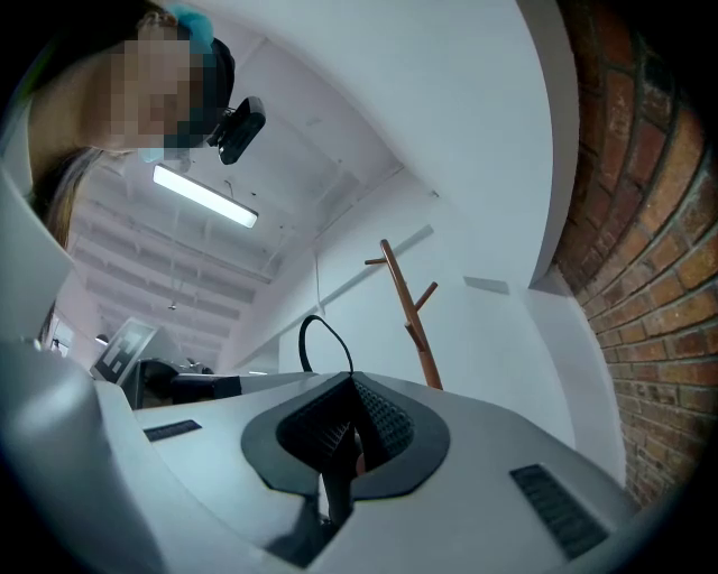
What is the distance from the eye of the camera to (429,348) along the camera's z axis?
0.37 meters

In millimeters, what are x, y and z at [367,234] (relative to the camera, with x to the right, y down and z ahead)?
(74, -459, 1464)

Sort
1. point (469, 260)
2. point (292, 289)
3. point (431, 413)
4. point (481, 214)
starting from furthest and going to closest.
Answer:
point (292, 289), point (469, 260), point (481, 214), point (431, 413)

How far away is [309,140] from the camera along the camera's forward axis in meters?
1.30

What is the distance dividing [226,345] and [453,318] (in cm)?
567.1

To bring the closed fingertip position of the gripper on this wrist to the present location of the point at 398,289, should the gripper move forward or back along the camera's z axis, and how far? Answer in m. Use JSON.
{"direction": "forward", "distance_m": 0.374}

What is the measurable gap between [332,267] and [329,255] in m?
0.20

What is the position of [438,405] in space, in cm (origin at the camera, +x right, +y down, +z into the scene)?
(3.5, 5.3, 6.2)

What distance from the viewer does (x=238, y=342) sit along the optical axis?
330.6cm

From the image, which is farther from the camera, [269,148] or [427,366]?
[269,148]

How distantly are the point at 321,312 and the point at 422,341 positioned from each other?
53.23 inches

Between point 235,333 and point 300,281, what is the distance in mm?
3232

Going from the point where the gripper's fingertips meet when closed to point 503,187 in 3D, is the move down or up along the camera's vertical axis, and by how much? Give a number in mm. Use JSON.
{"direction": "up", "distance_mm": 319}

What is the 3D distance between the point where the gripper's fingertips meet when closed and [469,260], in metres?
0.85

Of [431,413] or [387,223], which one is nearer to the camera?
[431,413]

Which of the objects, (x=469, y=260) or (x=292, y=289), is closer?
(x=469, y=260)

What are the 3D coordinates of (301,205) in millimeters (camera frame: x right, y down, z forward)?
(-700, -979, 1878)

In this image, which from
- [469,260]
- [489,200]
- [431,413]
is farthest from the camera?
[469,260]

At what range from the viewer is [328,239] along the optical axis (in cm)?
191.8

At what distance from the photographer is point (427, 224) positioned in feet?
3.51

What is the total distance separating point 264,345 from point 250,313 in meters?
1.28

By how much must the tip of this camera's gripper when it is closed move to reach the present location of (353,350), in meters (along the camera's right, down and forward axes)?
(-0.031, 0.415, 1.088)

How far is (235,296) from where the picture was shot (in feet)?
10.19

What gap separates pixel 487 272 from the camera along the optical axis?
65.9cm

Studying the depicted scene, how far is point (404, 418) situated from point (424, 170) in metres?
1.30

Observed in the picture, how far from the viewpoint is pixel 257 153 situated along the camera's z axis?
4.142ft

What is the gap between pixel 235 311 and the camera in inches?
142.29
